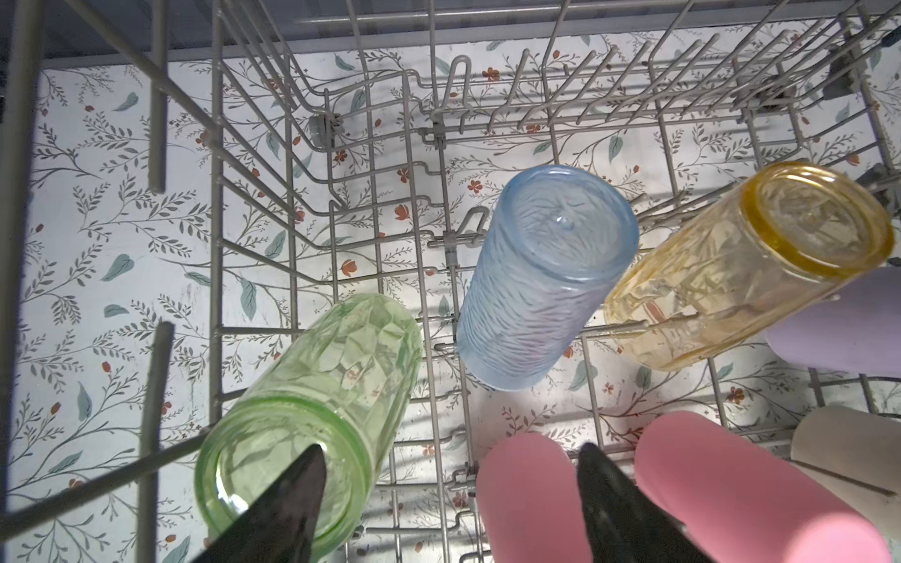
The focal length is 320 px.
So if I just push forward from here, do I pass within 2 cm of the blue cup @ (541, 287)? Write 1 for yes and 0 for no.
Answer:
0
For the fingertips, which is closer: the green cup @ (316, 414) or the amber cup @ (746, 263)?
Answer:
The green cup
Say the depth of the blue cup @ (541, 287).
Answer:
13.9 cm
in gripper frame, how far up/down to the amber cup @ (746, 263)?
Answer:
Up by 2.4 cm
